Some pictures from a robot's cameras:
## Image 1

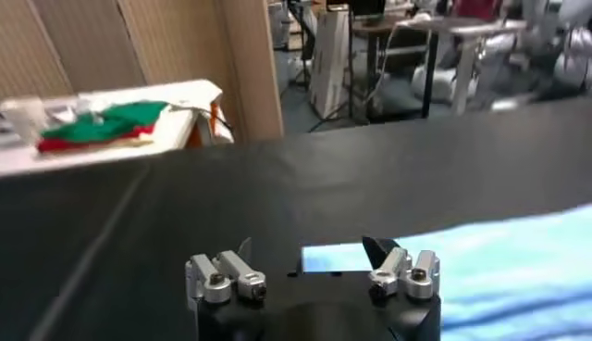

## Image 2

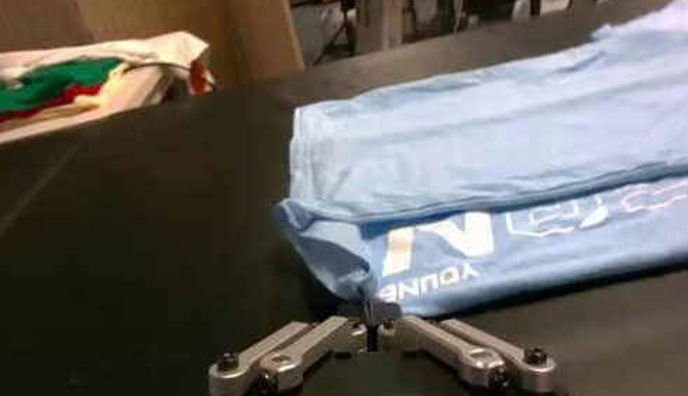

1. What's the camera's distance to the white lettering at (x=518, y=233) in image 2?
Somewhere near 26.6 cm.
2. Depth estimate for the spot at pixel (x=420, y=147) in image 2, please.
Around 35.0 cm.
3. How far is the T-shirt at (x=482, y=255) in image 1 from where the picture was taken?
Depth: 30.6 cm.
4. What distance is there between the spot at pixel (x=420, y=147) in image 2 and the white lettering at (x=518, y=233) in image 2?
Just about 11.0 cm.
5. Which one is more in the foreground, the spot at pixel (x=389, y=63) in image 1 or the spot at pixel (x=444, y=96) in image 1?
The spot at pixel (x=444, y=96) in image 1, by the look of it.
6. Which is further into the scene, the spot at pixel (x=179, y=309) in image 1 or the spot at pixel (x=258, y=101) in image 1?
The spot at pixel (x=258, y=101) in image 1 is the more distant one.
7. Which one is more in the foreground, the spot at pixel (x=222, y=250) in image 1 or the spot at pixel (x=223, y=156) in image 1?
Looks like the spot at pixel (x=222, y=250) in image 1.
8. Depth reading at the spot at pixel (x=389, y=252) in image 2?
Maybe 27.0 cm.
